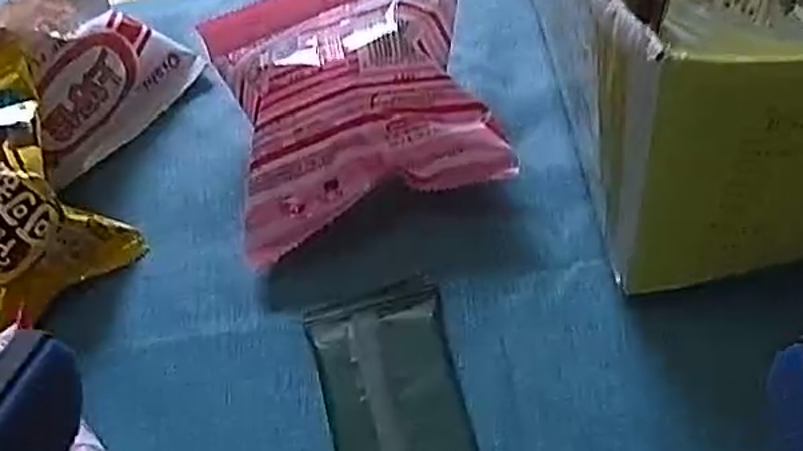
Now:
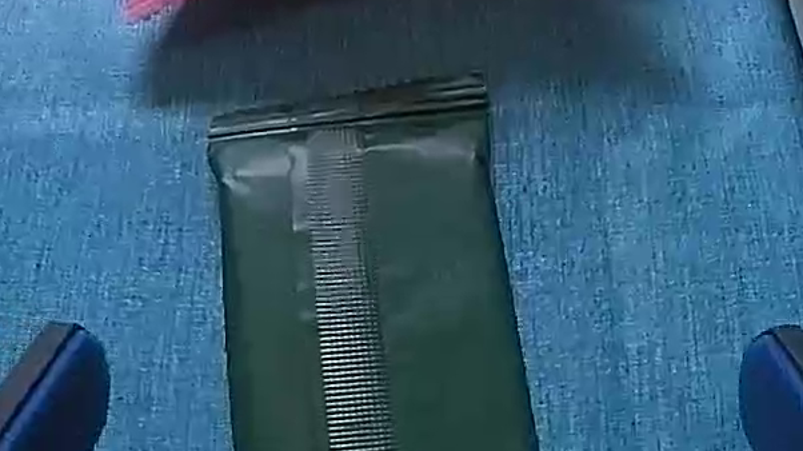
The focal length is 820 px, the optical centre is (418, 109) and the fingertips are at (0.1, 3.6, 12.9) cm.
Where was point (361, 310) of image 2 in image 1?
[387, 393]
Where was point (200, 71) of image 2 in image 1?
[291, 290]
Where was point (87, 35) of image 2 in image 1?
[225, 278]
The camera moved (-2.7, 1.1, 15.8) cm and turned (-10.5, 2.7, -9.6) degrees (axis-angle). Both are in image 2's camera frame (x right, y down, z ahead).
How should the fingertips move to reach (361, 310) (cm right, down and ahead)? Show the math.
Match in image 1: (387, 393)
Lens distortion: too large to triangulate
Depth by eye ≈ 13.4 cm
Right of the camera = (x − centre x) × depth / focal length = (361 − 418) × 13.4 / 820 = -0.9 cm
Down from the camera = (y − centre y) × depth / focal length = (310 − 109) × 13.4 / 820 = 3.3 cm
Offset = (right, down, depth) − fingertips = (-0.9, 3.3, 13.4) − (0.1, 3.6, 12.9) = (-1.0, -0.3, 0.5) cm
Would closing now pinch that exact spot? maybe
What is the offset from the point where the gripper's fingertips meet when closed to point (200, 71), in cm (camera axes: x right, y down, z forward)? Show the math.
Match in image 1: (291, 290)
Lens distortion: too large to triangulate
Depth by eye ≈ 16.0 cm
Right of the camera ≈ -4.4 cm
Down from the camera ≈ -0.8 cm
Offset = (right, down, depth) − fingertips = (-4.4, -0.8, 16.0) − (0.1, 3.6, 12.9) = (-4.5, -4.4, 3.1) cm
Would closing now pinch that exact spot? no
